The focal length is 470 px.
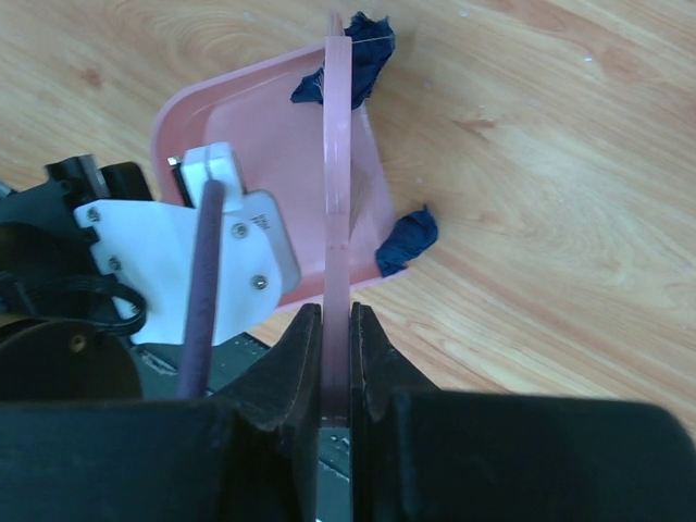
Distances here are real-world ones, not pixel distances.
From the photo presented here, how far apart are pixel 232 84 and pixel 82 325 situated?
228 mm

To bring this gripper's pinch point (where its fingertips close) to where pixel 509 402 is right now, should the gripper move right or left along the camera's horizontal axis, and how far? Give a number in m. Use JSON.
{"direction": "right", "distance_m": 0.022}

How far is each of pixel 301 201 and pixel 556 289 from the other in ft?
0.55

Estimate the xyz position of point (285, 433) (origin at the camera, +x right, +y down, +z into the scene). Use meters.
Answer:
(-0.009, 0.025, 0.066)

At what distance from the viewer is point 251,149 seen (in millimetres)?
305

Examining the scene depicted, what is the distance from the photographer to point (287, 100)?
0.948 ft

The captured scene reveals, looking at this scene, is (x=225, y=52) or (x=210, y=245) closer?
(x=210, y=245)

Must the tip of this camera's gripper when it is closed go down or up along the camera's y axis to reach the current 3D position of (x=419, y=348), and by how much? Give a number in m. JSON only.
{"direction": "down", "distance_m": 0.042}

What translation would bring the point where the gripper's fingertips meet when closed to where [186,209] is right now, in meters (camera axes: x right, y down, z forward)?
(-0.043, -0.034, 0.004)

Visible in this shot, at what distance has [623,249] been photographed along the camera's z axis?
0.27 m

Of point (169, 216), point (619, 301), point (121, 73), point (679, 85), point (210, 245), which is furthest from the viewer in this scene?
point (121, 73)

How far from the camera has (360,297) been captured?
0.32m

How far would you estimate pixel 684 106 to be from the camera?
239mm

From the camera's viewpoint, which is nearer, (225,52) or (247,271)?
(247,271)

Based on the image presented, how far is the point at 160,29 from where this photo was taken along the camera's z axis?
29.6 cm

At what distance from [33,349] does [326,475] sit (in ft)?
1.04

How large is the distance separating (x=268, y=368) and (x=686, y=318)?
27.3 centimetres

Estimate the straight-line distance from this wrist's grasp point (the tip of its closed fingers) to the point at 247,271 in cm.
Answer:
3.5

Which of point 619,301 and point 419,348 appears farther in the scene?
point 419,348

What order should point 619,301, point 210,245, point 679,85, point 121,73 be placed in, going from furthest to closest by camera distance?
point 121,73 > point 619,301 > point 679,85 > point 210,245

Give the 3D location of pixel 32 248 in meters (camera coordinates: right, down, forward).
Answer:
(-0.118, -0.005, 0.169)

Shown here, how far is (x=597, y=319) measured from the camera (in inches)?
11.10

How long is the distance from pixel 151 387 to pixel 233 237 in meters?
0.27

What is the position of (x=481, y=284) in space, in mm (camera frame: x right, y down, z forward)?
(83, 15, 293)

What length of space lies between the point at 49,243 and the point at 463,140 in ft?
0.70

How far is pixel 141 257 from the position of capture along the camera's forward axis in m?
0.17

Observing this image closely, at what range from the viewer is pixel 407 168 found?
0.930 feet
